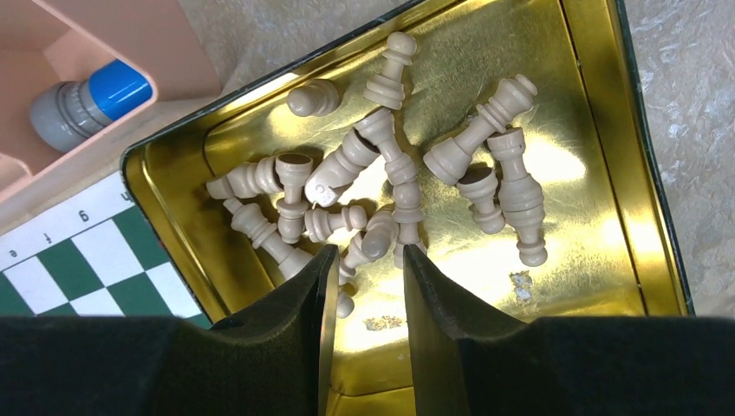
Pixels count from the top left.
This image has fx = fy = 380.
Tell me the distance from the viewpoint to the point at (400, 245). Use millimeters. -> 172mm
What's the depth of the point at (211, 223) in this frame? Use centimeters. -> 17.7cm
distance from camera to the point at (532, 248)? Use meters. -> 0.155m
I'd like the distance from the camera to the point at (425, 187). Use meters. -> 0.170m
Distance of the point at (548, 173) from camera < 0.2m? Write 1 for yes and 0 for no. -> 1
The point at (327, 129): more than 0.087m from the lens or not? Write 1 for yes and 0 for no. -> 1
